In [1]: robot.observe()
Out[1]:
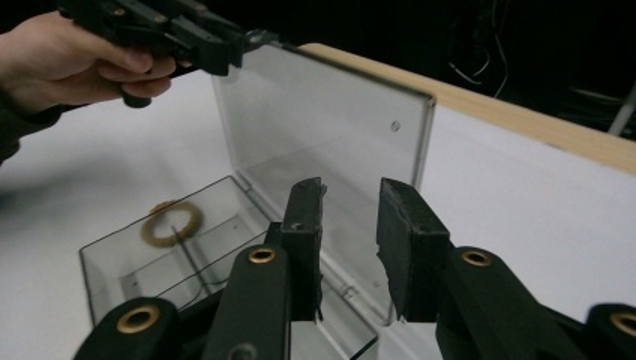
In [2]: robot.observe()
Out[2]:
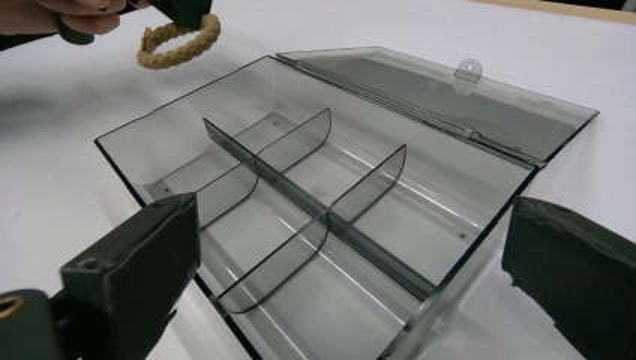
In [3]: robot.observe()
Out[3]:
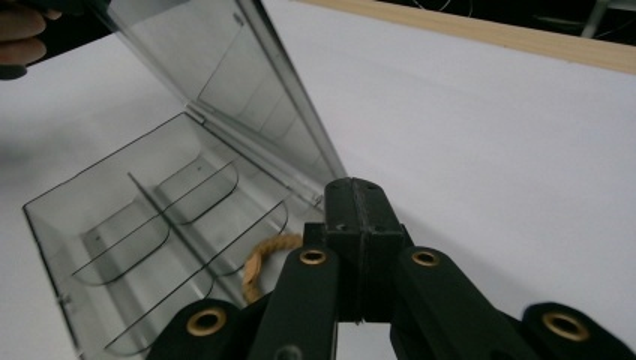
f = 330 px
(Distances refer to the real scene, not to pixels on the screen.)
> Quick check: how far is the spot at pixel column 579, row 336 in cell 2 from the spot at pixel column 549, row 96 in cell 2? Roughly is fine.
222 mm
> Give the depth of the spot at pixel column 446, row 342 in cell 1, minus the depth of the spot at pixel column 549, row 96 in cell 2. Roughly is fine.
-163 mm
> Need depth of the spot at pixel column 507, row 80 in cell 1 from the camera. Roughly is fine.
1683 mm
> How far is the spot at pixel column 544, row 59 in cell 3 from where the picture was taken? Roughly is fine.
310 mm
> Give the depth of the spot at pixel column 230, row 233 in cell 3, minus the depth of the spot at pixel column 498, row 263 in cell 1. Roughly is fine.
161 mm
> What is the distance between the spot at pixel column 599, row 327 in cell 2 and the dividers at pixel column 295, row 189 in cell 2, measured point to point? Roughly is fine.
129 mm
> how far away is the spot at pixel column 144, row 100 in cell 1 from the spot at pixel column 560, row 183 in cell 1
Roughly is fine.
382 mm
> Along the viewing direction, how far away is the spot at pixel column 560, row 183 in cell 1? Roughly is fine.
295 mm
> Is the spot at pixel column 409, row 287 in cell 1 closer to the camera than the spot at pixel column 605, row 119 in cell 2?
yes
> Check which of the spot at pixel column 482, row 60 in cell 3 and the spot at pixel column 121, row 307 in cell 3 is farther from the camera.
the spot at pixel column 482, row 60 in cell 3
